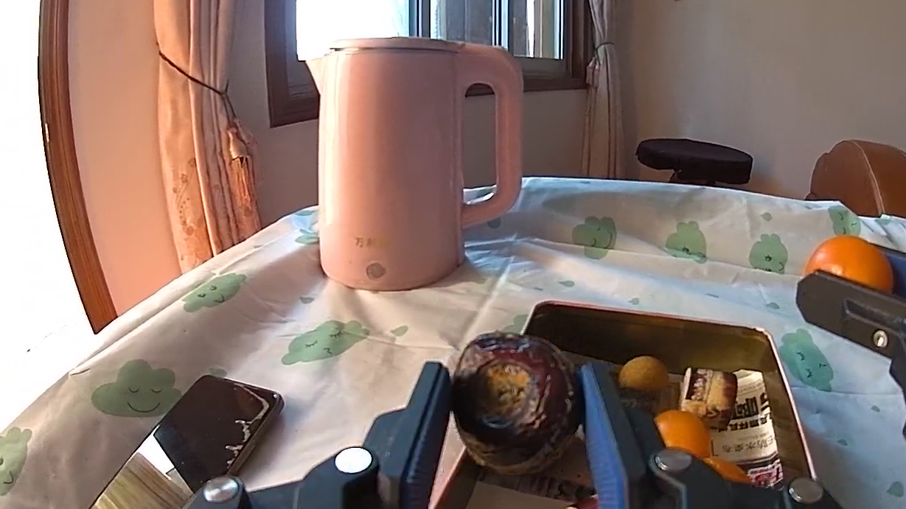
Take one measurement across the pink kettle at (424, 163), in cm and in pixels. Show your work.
Physical span ≈ 18.3 cm
Edge pixels: (317, 166), (522, 161)
Apparent span = √((522 - 317)² + (166 - 161)²) = 205 px
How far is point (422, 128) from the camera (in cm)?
35.0
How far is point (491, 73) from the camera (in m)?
0.365
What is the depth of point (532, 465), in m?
0.110
